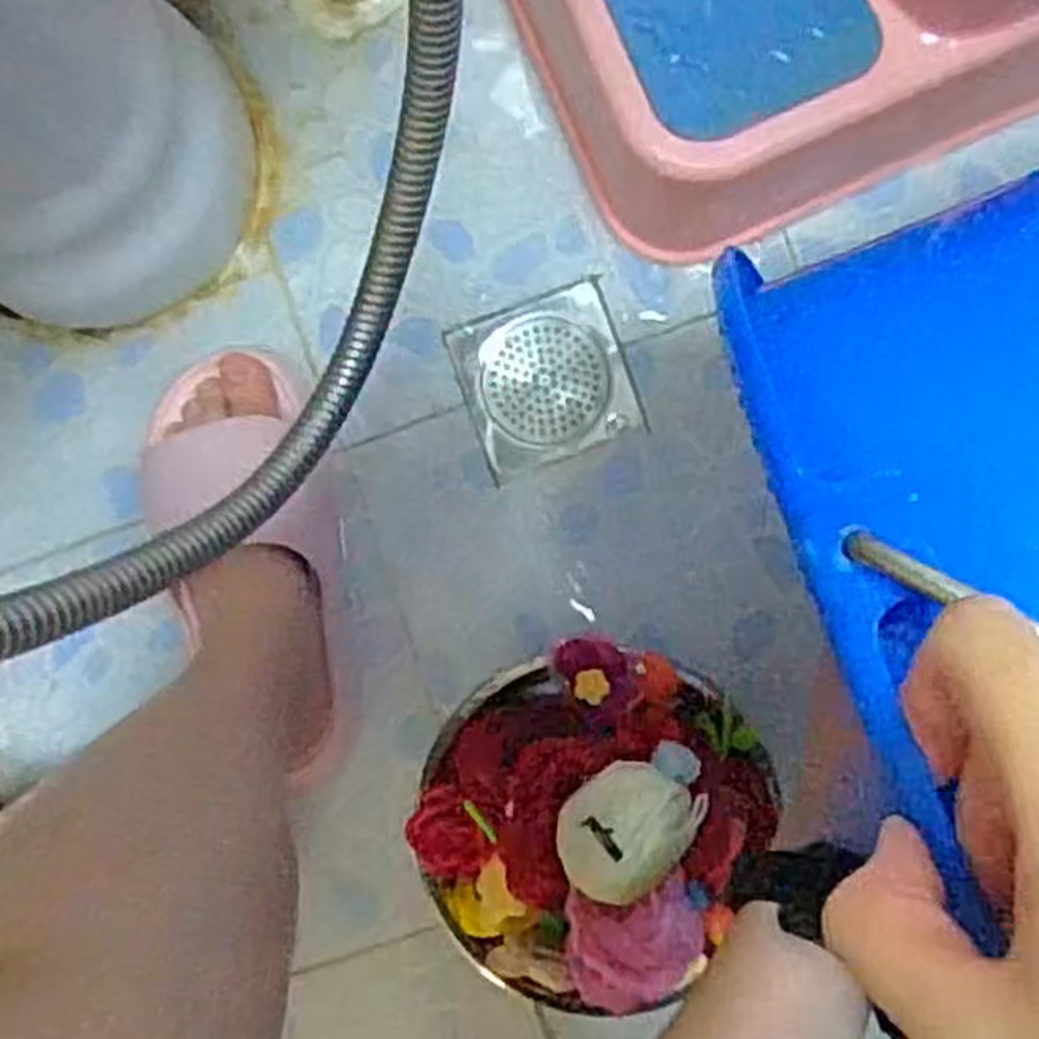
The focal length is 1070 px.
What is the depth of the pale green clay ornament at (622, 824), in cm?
50.4
